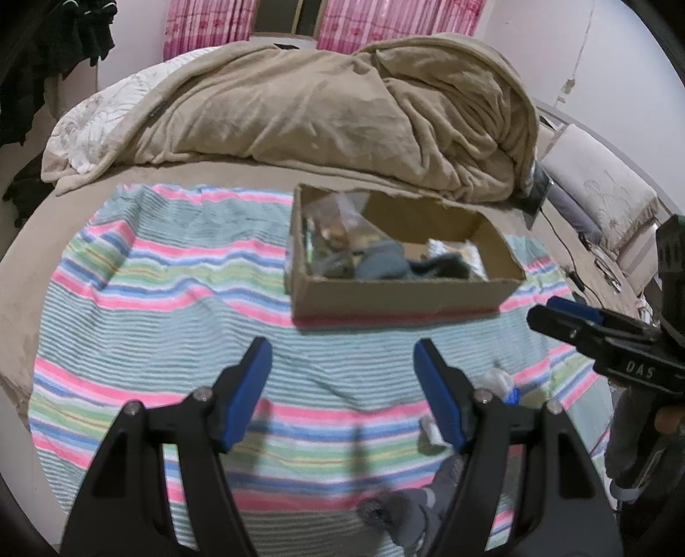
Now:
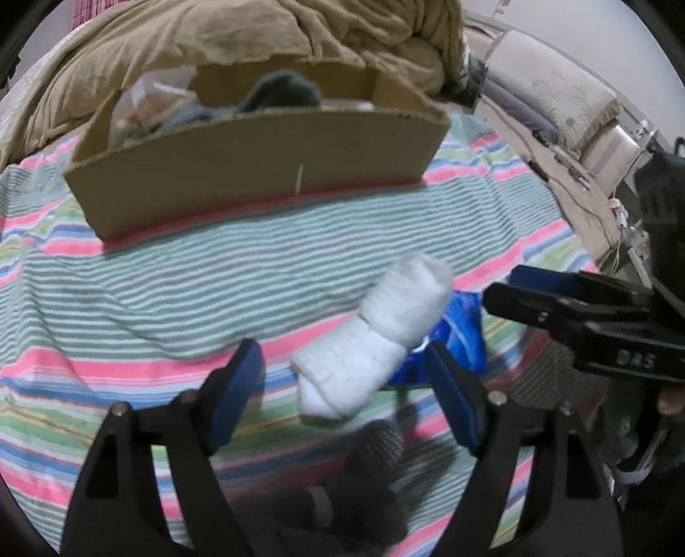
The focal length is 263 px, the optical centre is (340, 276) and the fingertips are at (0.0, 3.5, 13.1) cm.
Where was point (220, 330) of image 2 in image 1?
[389, 397]
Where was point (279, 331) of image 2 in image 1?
[419, 400]
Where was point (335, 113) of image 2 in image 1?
[474, 282]
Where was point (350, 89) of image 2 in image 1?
[462, 230]
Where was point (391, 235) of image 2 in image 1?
[479, 348]
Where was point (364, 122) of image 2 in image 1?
[484, 286]
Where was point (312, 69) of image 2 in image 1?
[444, 212]
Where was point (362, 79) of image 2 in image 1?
[471, 221]
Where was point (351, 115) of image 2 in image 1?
[480, 283]
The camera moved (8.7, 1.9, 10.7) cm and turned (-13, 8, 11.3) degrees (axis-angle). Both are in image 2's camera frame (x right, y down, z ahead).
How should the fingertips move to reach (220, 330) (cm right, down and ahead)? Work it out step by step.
Same point in image 1: (389, 397)
Lens distortion: too large to triangulate
Estimated depth ~ 12.1 cm
Right of the camera ~ -6.1 cm
Down from the camera ~ 2.7 cm
Offset = (right, down, depth) - fingertips = (-6.1, 2.7, 12.1) - (0.0, 3.5, 13.1) = (-6.1, -0.8, -1.0) cm
Between the fingers? no
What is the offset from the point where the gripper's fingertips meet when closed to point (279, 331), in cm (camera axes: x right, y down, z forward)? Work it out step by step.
Same point in image 1: (419, 400)
Lens distortion: too large to triangulate
Estimated depth ~ 13.3 cm
Right of the camera ~ -3.2 cm
Down from the camera ~ 2.9 cm
Offset = (right, down, depth) - fingertips = (-3.2, 2.9, 13.3) - (0.0, 3.5, 13.1) = (-3.2, -0.6, 0.2) cm
Between the fingers? maybe
